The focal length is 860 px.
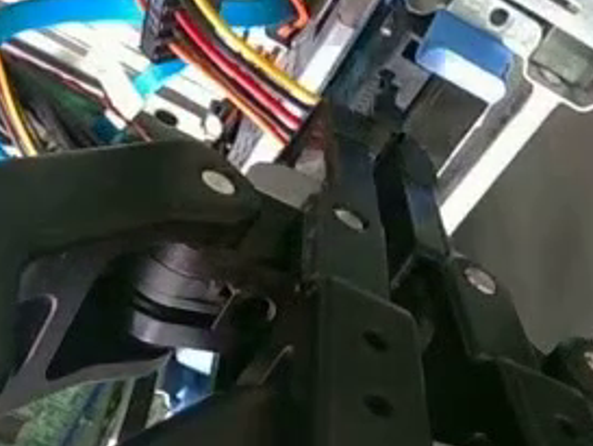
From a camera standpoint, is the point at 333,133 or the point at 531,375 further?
the point at 333,133

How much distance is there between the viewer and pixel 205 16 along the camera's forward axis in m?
0.160

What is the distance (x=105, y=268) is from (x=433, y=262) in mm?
54

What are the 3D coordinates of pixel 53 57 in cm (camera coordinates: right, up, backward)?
(-8.0, 5.4, -28.3)

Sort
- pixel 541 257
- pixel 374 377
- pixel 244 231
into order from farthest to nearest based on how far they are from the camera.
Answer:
pixel 541 257
pixel 244 231
pixel 374 377

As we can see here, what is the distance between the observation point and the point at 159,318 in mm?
112

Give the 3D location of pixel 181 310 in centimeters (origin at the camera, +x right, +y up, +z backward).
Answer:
(-1.5, -1.1, -11.3)

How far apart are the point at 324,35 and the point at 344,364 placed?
0.101 meters

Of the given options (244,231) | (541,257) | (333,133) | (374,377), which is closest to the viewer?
(374,377)

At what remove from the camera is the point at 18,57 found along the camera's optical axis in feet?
0.909

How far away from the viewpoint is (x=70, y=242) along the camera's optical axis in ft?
0.304

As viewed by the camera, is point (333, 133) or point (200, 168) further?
point (333, 133)

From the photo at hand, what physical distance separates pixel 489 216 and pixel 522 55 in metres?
0.164

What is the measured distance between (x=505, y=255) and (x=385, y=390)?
0.211 meters

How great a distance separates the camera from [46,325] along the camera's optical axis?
9.7cm

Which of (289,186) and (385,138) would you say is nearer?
(289,186)

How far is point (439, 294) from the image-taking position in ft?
0.417

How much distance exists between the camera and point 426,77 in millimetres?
164

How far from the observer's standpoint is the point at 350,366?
0.088 metres

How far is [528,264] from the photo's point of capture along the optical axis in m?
0.268

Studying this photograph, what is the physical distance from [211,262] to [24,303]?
1.06 inches

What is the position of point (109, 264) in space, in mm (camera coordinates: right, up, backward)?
(-24, -5, -109)

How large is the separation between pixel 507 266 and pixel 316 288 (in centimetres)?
19.5
